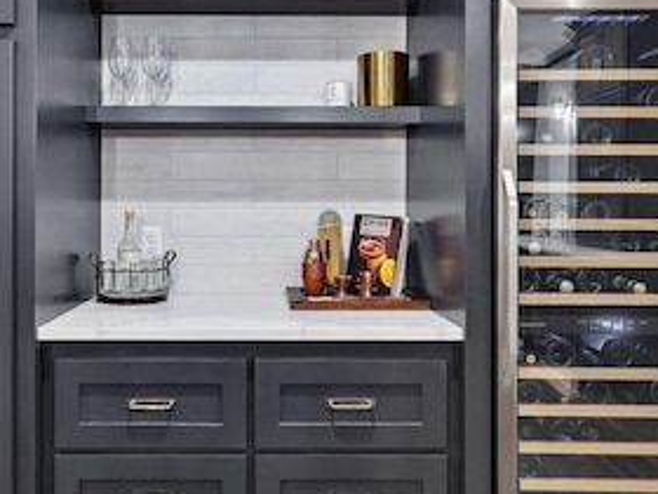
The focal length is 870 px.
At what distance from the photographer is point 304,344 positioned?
2.26 metres

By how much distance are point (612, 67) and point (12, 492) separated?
1.84 m

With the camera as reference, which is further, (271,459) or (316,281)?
(316,281)

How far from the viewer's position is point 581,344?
2.27 metres

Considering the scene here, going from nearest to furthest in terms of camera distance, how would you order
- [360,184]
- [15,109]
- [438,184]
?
[15,109] → [438,184] → [360,184]

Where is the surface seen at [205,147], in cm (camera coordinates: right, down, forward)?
(-43, -35, 299)

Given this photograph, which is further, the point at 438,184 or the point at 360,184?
the point at 360,184

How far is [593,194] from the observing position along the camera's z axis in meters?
2.24

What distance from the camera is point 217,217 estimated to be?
3.01 m

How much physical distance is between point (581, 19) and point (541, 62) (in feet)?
0.49

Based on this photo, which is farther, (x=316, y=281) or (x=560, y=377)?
(x=316, y=281)

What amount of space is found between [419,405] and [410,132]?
3.49 ft

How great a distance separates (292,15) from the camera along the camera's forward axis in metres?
2.98

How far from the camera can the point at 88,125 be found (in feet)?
9.01

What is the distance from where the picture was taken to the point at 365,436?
2.27 meters

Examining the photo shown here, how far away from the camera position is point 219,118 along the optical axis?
260 centimetres

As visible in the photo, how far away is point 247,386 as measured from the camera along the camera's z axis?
2.25 meters

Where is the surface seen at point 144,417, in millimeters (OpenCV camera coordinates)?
(-479, 438, 2223)

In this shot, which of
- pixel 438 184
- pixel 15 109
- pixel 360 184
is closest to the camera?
pixel 15 109

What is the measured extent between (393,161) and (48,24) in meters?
1.30

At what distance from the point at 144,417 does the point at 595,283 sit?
1199 mm

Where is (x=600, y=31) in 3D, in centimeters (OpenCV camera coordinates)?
(68, -55, 223)

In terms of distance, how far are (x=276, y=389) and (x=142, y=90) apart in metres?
1.16
